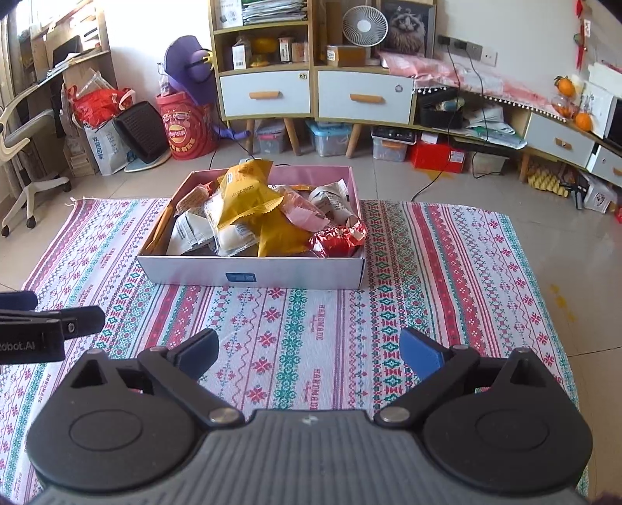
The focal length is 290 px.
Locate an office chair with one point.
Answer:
(30, 131)

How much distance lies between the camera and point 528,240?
0.852m

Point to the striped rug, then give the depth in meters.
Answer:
(447, 252), 0.345 meters

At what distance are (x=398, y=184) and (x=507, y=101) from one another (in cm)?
62.9

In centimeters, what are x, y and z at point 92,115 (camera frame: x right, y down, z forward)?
(-109.6, -75.6, 101.0)

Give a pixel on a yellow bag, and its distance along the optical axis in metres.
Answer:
(245,197), 0.285 metres

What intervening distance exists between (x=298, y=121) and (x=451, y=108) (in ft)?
2.123

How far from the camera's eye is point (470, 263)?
33.1 centimetres

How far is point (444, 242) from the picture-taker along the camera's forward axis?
357mm

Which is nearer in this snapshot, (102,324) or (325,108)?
(102,324)

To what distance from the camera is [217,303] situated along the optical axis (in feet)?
0.975

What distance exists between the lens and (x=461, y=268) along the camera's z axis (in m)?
0.325

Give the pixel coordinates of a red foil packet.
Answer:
[336,239]

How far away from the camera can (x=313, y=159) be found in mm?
1195

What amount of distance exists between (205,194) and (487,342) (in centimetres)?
37.6

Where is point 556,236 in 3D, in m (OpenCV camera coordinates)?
(1.033, -0.117, 0.869)

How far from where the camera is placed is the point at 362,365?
0.246 metres

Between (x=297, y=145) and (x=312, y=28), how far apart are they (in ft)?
1.740

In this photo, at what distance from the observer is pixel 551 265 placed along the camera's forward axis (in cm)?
76.1

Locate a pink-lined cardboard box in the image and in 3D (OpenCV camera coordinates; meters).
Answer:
[252, 276], at (-0.058, 0.012, 0.296)

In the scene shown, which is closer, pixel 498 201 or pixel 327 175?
pixel 327 175

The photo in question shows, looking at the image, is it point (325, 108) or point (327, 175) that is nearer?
point (327, 175)
